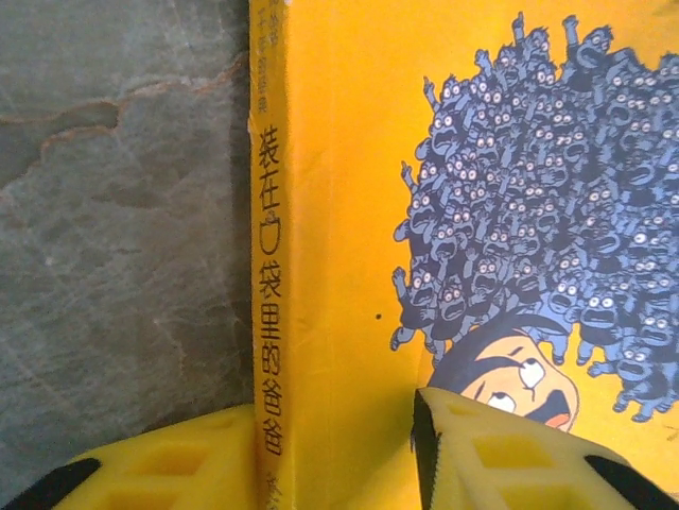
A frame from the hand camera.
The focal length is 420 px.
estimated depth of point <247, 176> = 8.1 cm.
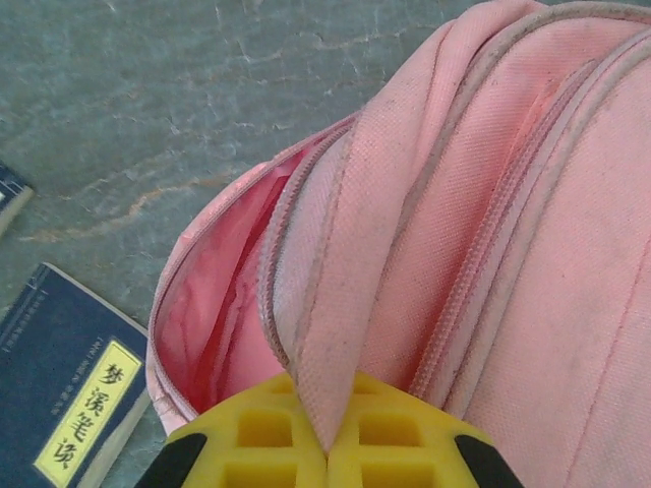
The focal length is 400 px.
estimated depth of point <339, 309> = 6.8 cm.
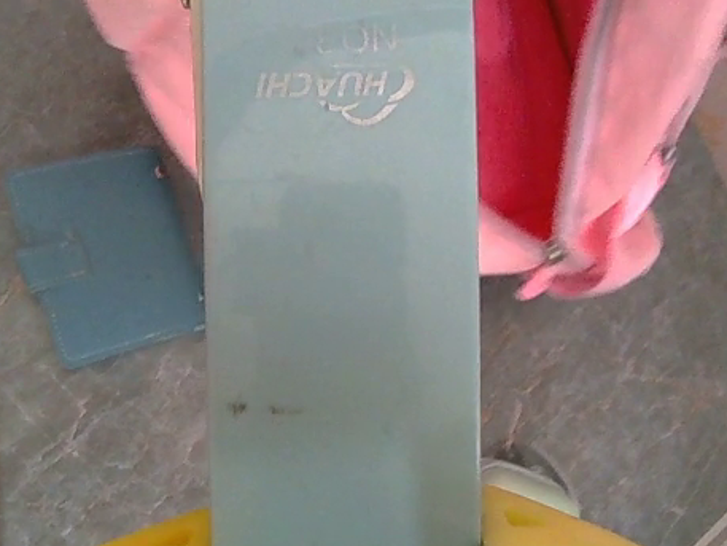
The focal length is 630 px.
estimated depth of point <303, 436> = 7.1 cm.
